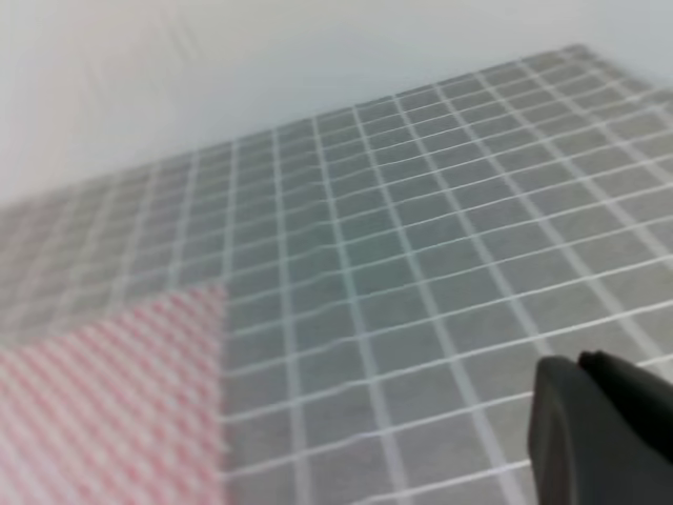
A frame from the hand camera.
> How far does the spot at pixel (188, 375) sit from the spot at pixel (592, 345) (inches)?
About 9.1 inches.
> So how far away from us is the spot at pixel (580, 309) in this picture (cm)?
34.0 centimetres or so.
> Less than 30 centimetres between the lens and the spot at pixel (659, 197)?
no
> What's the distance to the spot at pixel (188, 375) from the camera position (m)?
The camera is 0.397 metres from the spot at pixel (188, 375).
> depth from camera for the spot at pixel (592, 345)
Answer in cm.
Around 31.7 centimetres.
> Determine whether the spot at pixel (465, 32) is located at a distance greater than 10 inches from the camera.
yes
